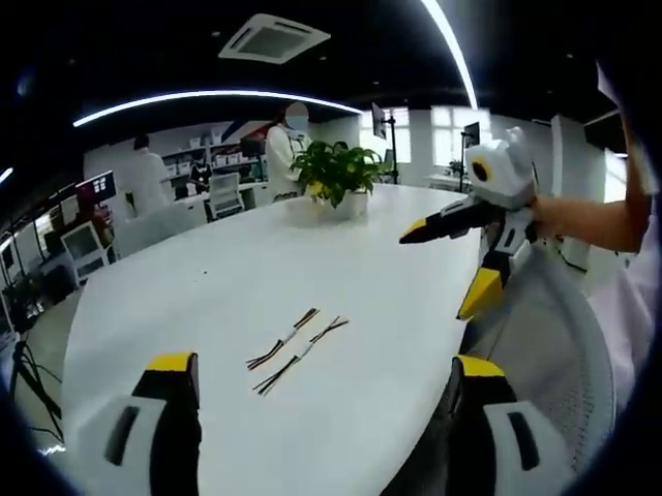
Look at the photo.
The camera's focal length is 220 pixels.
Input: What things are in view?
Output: In view are a white table, two thin bundles tied in the middle, a leafy green plant, gripper jaws with yellow tips, chairs, shelves and some people.
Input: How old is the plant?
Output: The photo can't show how old the plant is.
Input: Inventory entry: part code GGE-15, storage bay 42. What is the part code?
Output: GGE-15
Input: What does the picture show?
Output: A wide-angle view of an office shows two small tied bundles on a white table, with gripper jaws in front, a hand-held gripper at the right and a leafy plant at the back.
Input: Checking: how far is the point at <259, 258> from my camera right now in metres?
Output: 0.609
